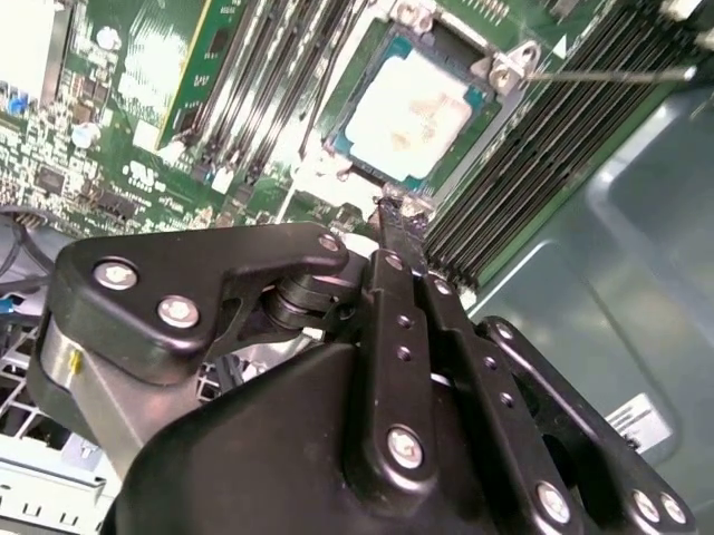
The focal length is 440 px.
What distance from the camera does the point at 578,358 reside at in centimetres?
17.3

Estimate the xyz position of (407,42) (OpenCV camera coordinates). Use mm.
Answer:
(20, -86, 171)

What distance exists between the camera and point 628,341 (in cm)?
15.8

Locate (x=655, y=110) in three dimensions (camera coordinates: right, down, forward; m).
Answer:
(0.132, -0.068, 0.192)

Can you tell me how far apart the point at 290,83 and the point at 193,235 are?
116 mm

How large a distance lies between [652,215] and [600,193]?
0.032 metres

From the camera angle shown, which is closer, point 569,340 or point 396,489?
point 396,489

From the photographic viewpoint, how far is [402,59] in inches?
6.83

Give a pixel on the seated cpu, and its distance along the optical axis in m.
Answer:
(411, 107), 0.184 m

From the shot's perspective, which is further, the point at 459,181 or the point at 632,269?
the point at 459,181

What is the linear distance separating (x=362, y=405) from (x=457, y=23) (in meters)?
0.157

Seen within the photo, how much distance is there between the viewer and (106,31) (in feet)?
0.571

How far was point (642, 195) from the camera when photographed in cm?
18.3

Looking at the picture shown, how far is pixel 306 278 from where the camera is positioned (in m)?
0.110

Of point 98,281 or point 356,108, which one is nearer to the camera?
point 98,281

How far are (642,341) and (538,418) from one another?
76 millimetres

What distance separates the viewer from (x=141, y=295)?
7.0 cm

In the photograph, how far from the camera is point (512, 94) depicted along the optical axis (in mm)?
186
